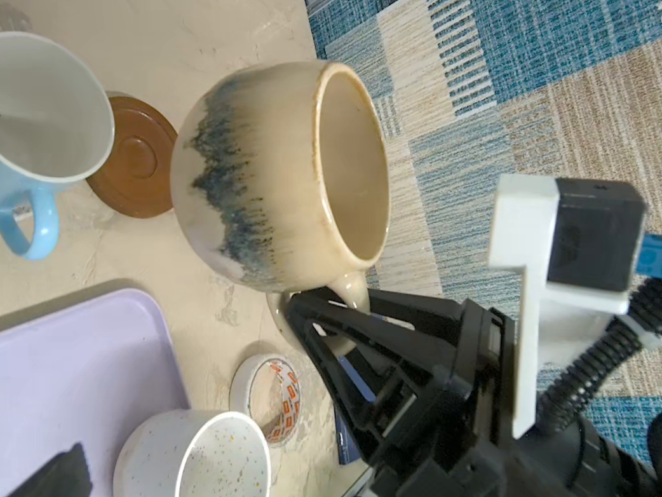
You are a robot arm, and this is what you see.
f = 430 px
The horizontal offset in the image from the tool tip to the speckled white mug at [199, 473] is 3.1 in left.
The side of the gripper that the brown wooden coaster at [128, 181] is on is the left.
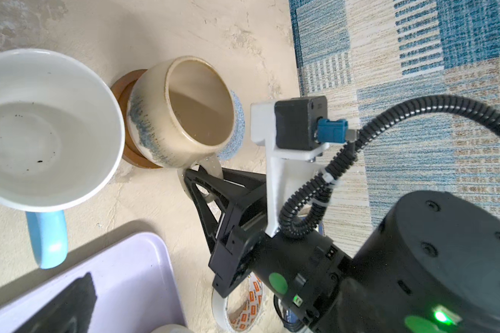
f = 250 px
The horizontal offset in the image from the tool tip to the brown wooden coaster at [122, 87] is 3.8 in left.
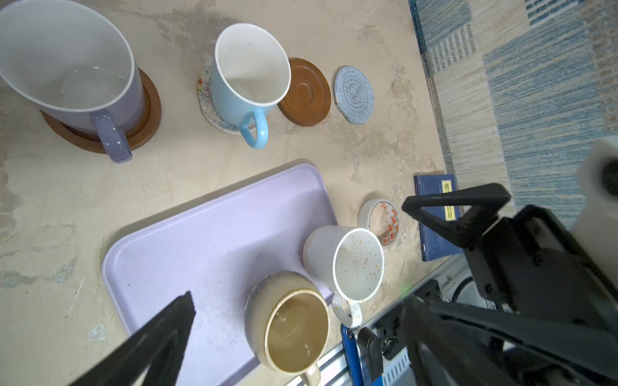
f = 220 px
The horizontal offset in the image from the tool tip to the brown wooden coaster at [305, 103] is 0.8 in right.
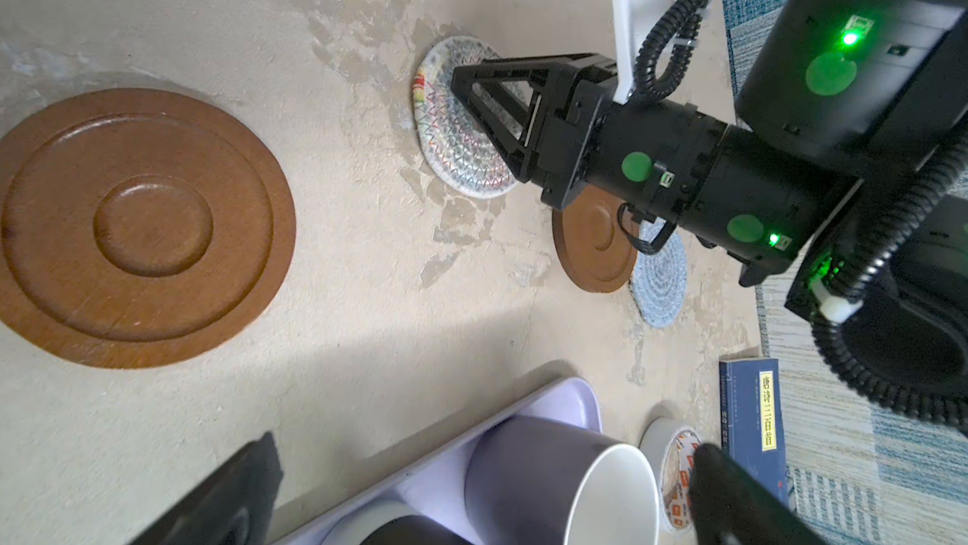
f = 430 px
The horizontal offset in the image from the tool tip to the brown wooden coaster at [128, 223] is 5.7 in left.
